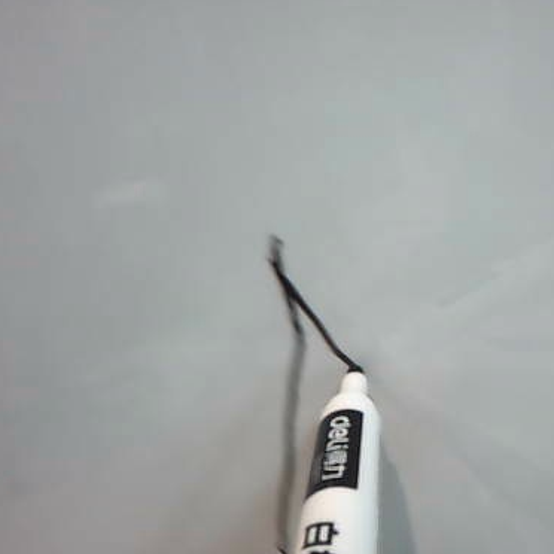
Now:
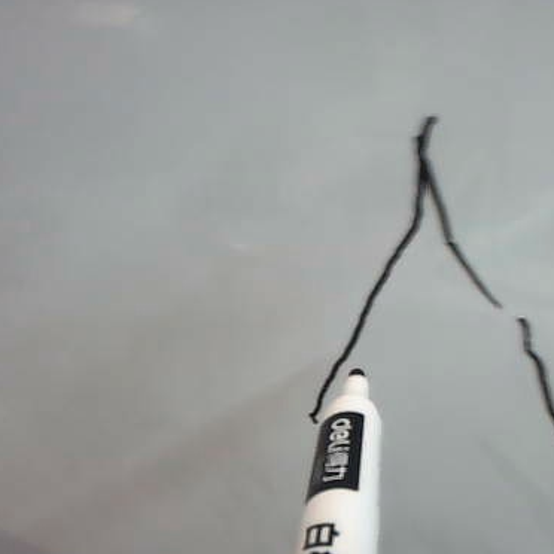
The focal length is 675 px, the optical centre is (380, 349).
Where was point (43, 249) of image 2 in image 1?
[18, 441]
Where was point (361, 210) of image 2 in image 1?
[250, 341]
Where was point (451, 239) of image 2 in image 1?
[338, 348]
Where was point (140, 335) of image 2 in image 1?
[117, 503]
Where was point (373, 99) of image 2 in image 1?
[219, 235]
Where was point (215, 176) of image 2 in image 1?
[121, 342]
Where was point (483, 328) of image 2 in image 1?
[402, 431]
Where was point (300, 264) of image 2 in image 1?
[219, 405]
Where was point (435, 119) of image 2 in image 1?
[281, 243]
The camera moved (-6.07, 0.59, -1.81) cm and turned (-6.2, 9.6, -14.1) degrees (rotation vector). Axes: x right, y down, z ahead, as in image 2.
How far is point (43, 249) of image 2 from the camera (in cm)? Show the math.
In image 1: (18, 441)
Lens distortion: small
With the camera's turn undone = (18, 441) rotated by (6.2, -9.6, 14.1) degrees = (-146, 258)
Shift in x = -146 - 43 = -189 px
Pixels from centre = -146 - 380 = -526 px
Depth = (focal length * move right - pixels from centre * move ahead) / shift = (675 * (-6.07) - (-526) * (-1.81)) / (-189) = (-4097.25 - 952.06) / (-189) = -5049.31 / (-189) = 26.7 cm
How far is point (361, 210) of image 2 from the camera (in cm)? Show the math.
In image 1: (250, 341)
Lens distortion: small
With the camera's turn undone = (250, 341) rotated by (6.2, -9.6, 14.1) degrees = (142, 218)
Shift in x = 142 - 361 = -219 px
Pixels from centre = 142 - 380 = -238 px
Depth = (focal length * move right - pixels from centre * move ahead) / shift = (675 * (-6.07) - (-238) * (-1.81)) / (-219) = (-4097.25 - 430.78) / (-219) = -4528.03 / (-219) = 20.7 cm
